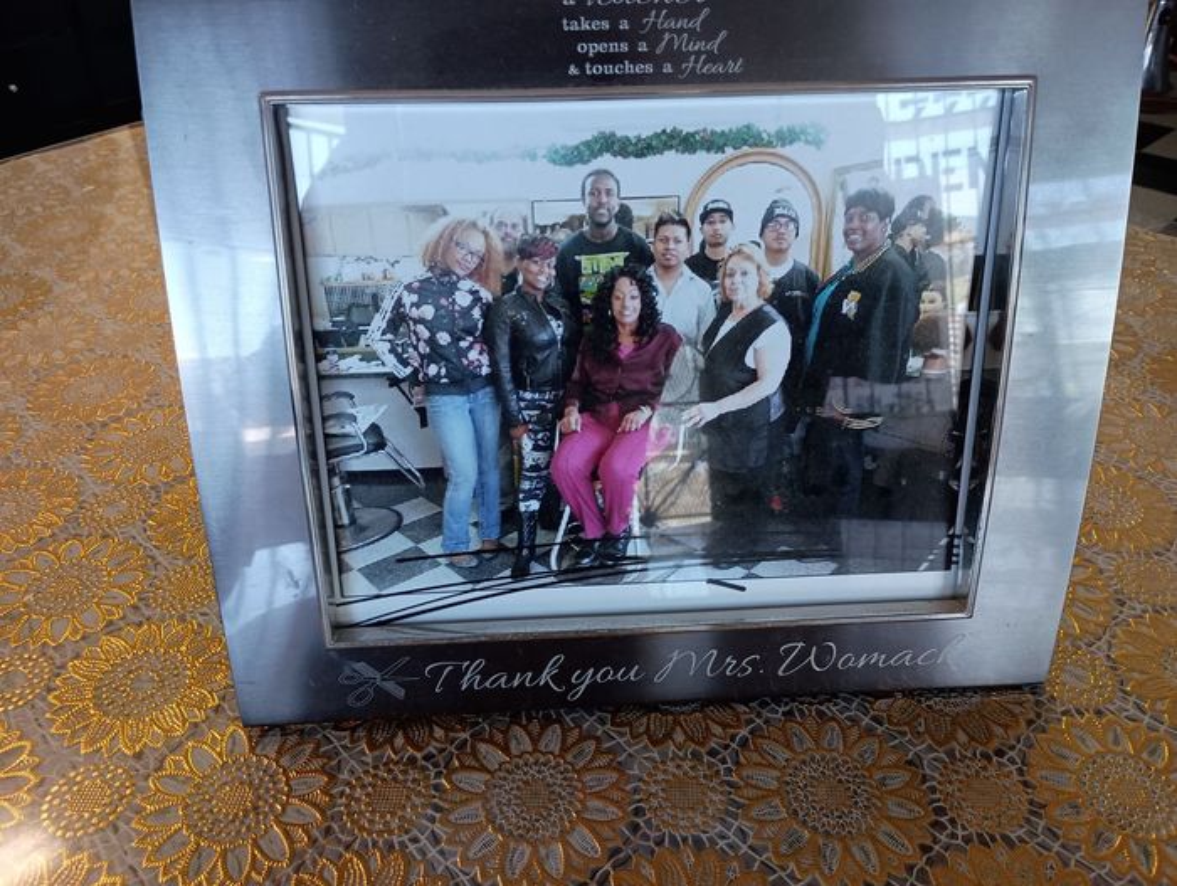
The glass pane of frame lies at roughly 44.0 cm from the camera.
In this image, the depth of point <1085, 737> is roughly 45.4 cm.
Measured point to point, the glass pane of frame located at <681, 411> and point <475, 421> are 5.2 cm apart.
